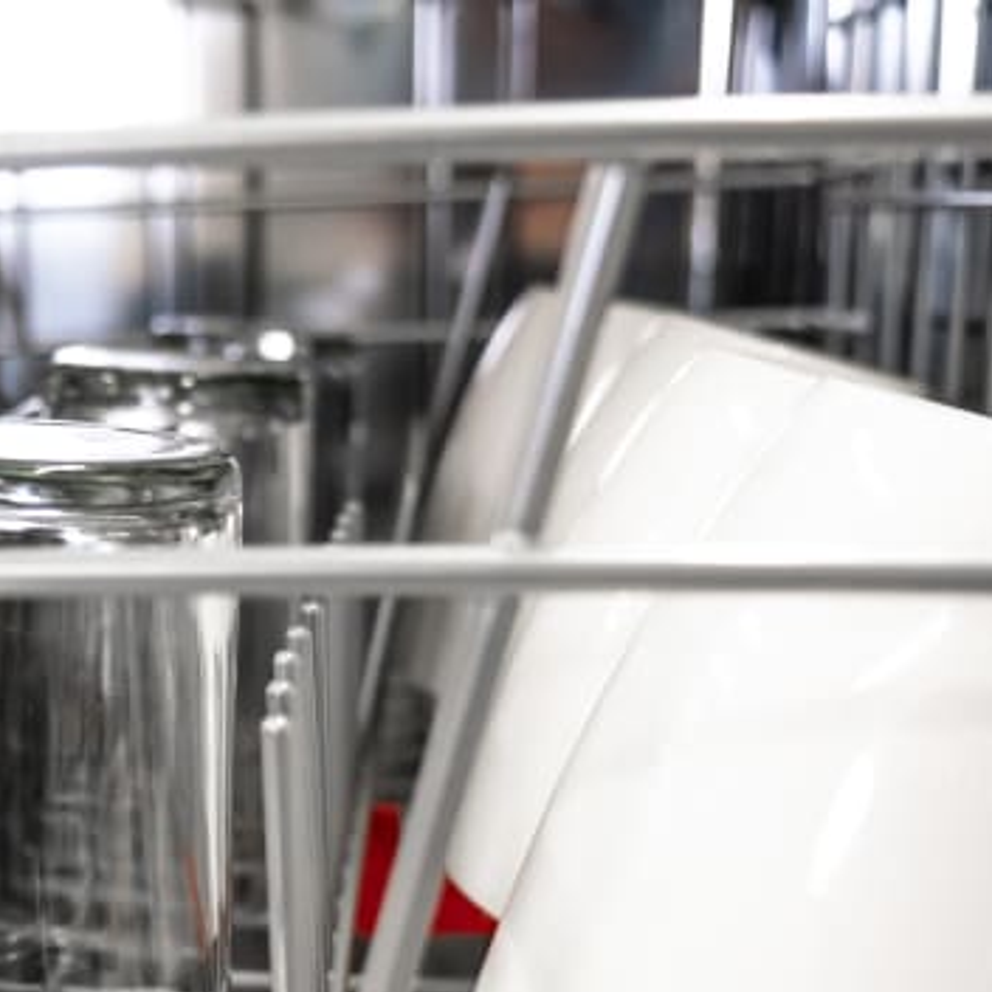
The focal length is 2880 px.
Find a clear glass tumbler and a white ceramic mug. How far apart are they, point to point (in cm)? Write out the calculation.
Clear glass tumbler: pixel (209, 415), depth ≈ 59.9 cm
White ceramic mug: pixel (610, 503), depth ≈ 47.4 cm
Gap across the image ≈ 6.5 cm
Depth gap = 59.9 − 47.4 = 12.5 cm
Straight-line distance = √(gap across the image² + depth gap²) = √(6.5² + 12.5²) = 14.1 cm
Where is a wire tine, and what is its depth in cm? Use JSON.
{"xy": [277, 914], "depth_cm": 40.5}
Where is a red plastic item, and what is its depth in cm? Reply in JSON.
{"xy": [379, 883], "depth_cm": 62.1}
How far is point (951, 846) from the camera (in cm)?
36.6
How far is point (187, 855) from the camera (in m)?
0.432
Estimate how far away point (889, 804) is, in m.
0.368
